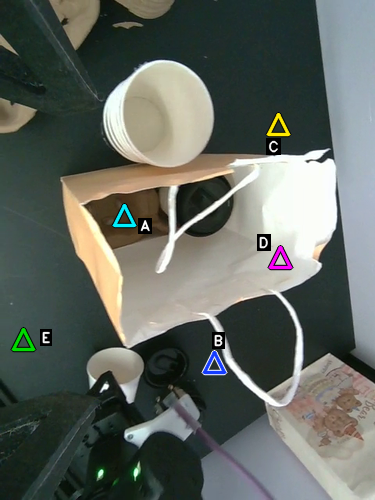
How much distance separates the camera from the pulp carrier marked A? 18.0 inches
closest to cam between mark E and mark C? Mark E
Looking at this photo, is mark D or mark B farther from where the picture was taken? Mark B
